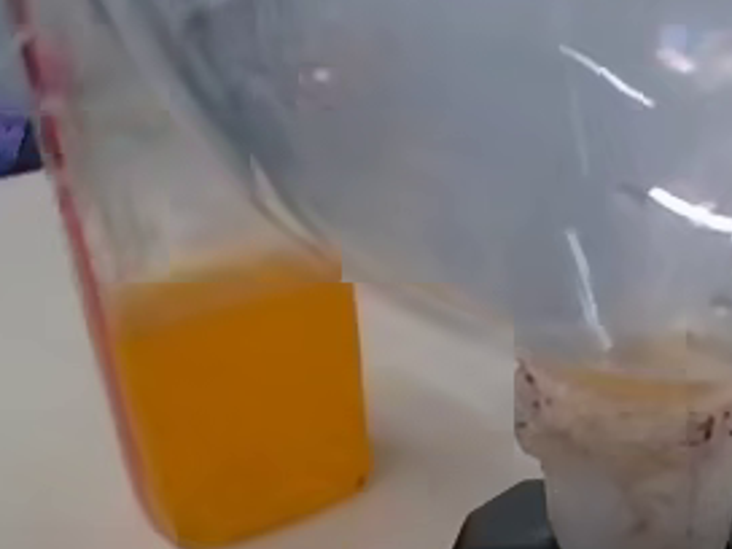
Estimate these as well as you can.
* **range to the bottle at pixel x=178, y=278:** 24.5 centimeters
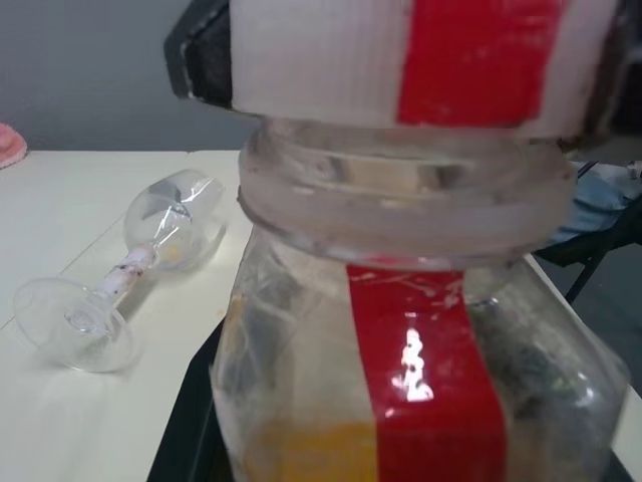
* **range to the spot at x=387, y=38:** 6.2 centimeters
